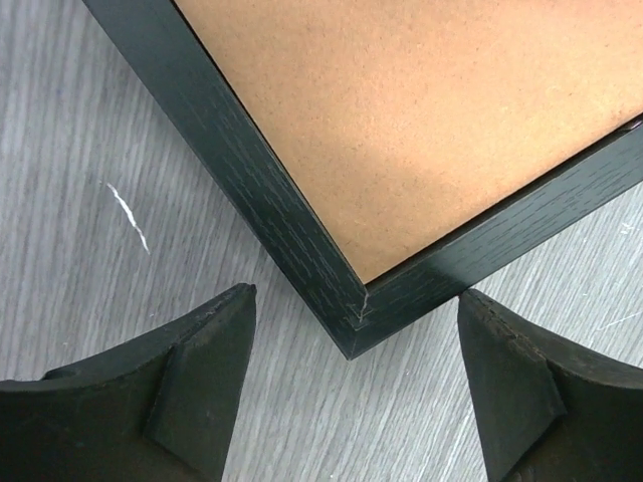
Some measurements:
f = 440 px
### Find the distance between the point at (345, 141) and the camera. Answer in a sentence.
The camera is 13.0 centimeters from the point at (345, 141).

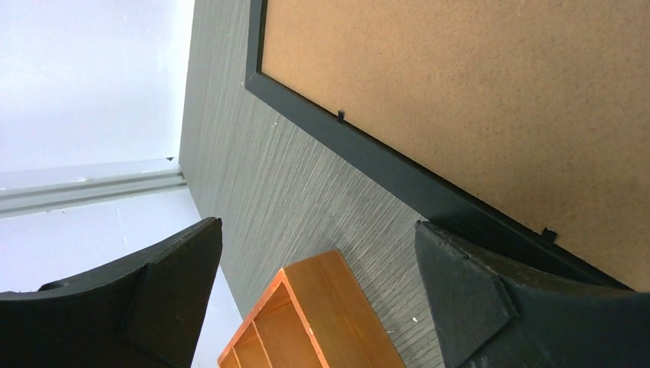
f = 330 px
### Find the distance between the point at (252, 154) and the camera. Answer in a sentence.
The camera is 33.3 centimeters from the point at (252, 154).

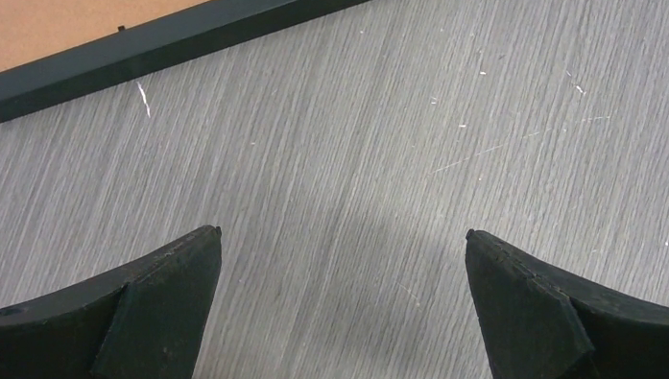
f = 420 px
### Find the distance between the point at (636, 279) and the camera. Answer in a sentence.
The camera is 22.5 centimeters from the point at (636, 279).

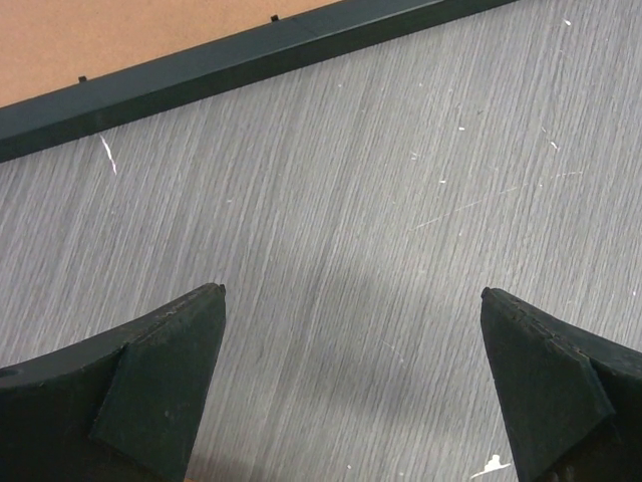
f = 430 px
### Find the distance between the point at (611, 335) and the camera. Answer in a sentence.
The camera is 23.8 centimeters from the point at (611, 335).

